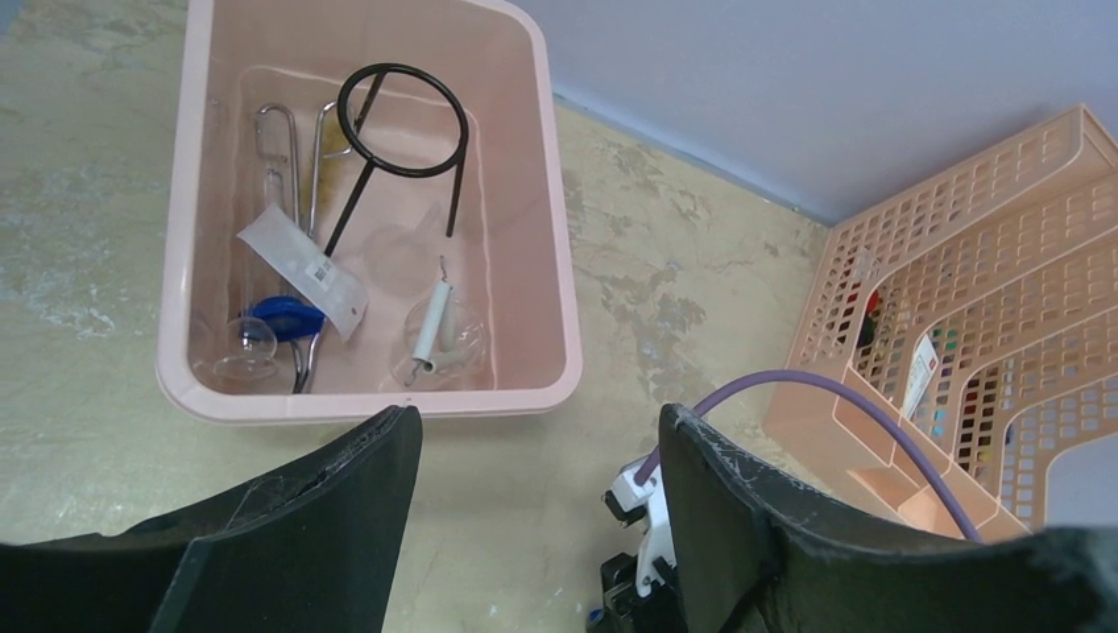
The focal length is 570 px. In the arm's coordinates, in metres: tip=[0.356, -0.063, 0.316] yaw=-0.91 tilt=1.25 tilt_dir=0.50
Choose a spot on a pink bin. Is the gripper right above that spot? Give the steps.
Pink bin: at (273, 52)
Spot straight below the gripper: (362, 499)
Offset right in the picture ≈ -0.111 m
Offset up in the picture ≈ 0.294 m
Picture right, in the arm's axes = (cos(yaw), sin(yaw)) = (cos(-0.91), sin(-0.91)) = (0.614, -0.790)
Picture up, in the arm's axes = (-sin(yaw), cos(yaw)) = (0.790, 0.614)
Move = offset right × picture right + offset up × picture up = -0.111 × (0.614, -0.790) + 0.294 × (0.790, 0.614) = (0.164, 0.268) m
Target = tip + move = (0.356, -0.063) + (0.164, 0.268) = (0.520, 0.205) m
Length of the move = √(0.164² + 0.268²) = 0.314 m
Lined up (within 0.02 m)? 0.314 ≥ 0.02, so no
